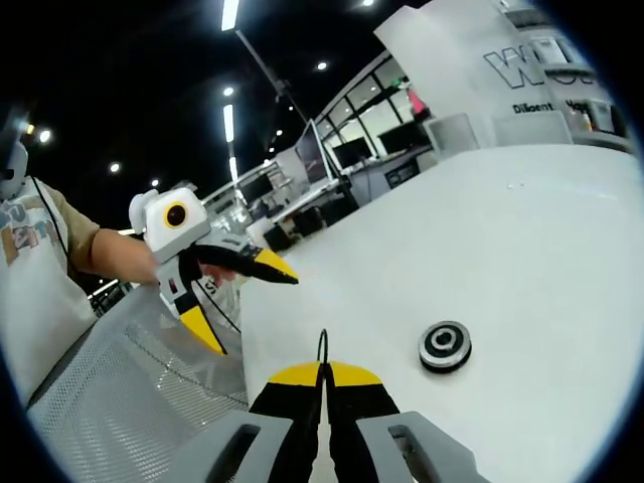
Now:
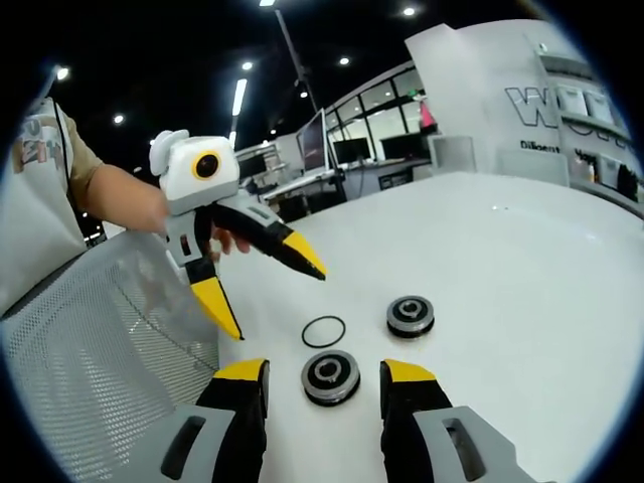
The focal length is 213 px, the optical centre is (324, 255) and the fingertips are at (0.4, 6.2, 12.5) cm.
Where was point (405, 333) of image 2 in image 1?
[440, 369]
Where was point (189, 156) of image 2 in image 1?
[159, 211]
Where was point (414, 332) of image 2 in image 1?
[451, 366]
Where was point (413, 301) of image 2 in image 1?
[446, 329]
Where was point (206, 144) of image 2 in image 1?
[171, 197]
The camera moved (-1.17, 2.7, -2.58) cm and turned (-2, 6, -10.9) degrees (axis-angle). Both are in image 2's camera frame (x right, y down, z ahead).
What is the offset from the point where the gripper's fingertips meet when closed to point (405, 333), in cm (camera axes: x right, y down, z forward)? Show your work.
Match in image 1: (440, 369)
Lens distortion: too large to triangulate
Depth ≈ 15.8 cm
Right of the camera ≈ 6.6 cm
Down from the camera ≈ 6.4 cm
From the fingertips = (right, down, depth) - fingertips = (6.6, 6.4, 15.8) - (0.4, 6.2, 12.5) = (6.2, 0.2, 3.3) cm
Between the fingers? no
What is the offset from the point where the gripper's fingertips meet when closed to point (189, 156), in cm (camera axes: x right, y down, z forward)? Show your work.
Match in image 1: (159, 211)
Lens distortion: large, but it mostly cancels out here
Without the rotation = (159, 211) rotated by (2, -6, 10.9) degrees = (132, 163)
Parallax in x = 132 - 189 = -57 px
Pixels from centre = 132 - 324 = -192 px
Depth = (focal length × move right - pixels from centre × move ahead) / parallax = (213 × (-1.17) - (-192) × (-2.58)) / (-57) = (-249.21 - 495.36) / (-57) = -744.57 / (-57) = 13.1 cm
Right of the camera ≈ -10.7 cm
Down from the camera ≈ -7.9 cm
From the fingertips = (right, down, depth) - fingertips = (-10.7, -7.9, 13.1) - (0.4, 6.2, 12.5) = (-11.1, -14.1, 0.6) cm
Between the fingers? no
